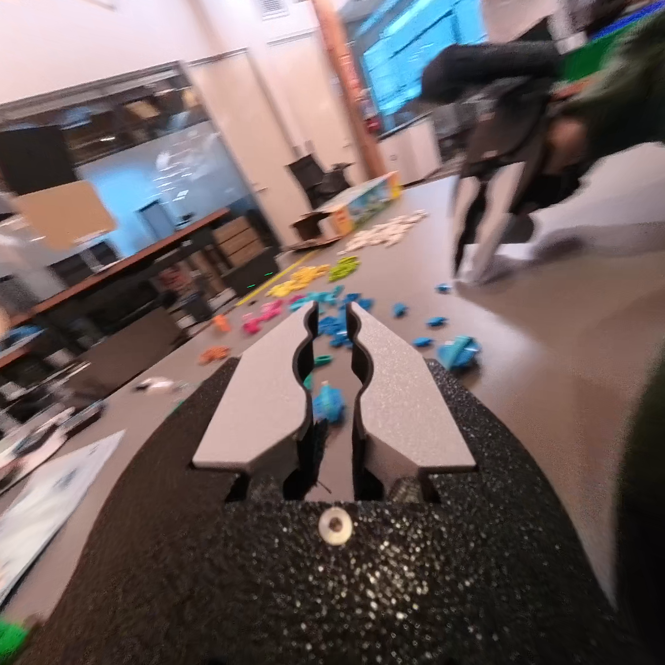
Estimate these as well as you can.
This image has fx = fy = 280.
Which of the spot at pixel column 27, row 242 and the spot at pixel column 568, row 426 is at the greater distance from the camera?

The spot at pixel column 27, row 242 lies farther out.

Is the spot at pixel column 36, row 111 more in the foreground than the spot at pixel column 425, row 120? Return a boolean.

true

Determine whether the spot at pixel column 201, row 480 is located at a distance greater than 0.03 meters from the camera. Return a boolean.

true

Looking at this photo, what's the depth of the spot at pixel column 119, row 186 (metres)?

Close to 3.14 meters.

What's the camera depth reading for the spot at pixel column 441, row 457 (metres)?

It's about 0.07 meters away.

